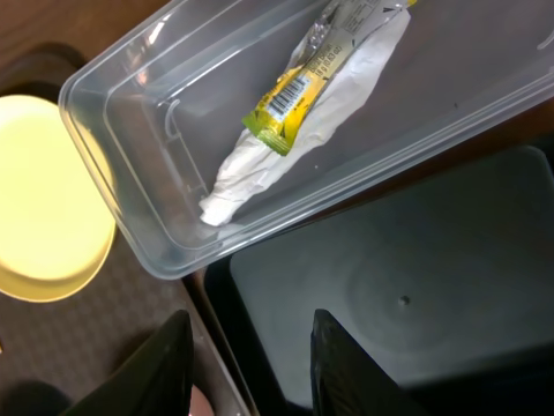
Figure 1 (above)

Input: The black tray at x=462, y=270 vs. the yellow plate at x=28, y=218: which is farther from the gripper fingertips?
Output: the yellow plate
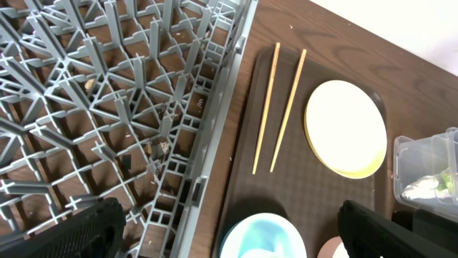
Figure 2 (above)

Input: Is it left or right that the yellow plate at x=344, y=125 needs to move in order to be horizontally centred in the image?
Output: left
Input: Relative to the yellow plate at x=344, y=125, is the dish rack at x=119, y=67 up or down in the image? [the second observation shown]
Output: up
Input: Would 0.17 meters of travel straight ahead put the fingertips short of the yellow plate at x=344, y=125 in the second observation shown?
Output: yes
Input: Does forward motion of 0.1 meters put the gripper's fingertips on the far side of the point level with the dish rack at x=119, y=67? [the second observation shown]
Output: no
